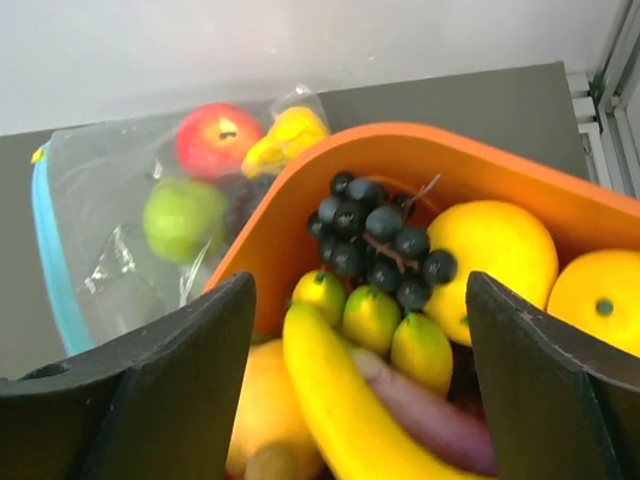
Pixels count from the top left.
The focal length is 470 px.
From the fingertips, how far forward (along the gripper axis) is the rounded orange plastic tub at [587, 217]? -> Roughly 7.0 centimetres.
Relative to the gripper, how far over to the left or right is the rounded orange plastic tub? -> From here, 11.1 centimetres right.
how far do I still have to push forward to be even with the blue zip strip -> About 5.2 centimetres.
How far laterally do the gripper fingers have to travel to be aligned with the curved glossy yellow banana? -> Estimate: 0.5 centimetres right.
